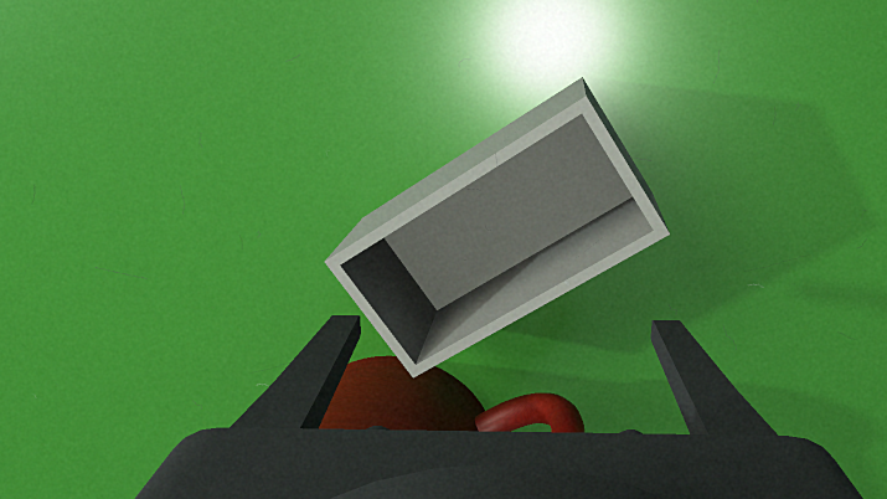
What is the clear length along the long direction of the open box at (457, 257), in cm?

8cm

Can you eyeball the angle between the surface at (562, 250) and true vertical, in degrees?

0 deg

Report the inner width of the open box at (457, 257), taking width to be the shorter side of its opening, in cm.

4cm

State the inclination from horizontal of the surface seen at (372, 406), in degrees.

83 deg

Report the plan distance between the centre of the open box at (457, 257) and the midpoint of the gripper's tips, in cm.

1cm

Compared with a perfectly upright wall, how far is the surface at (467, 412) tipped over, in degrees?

9 deg

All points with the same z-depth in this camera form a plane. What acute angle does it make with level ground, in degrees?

22 deg

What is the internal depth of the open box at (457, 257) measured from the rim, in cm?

4cm

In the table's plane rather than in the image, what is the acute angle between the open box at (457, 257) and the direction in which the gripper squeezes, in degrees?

34 deg

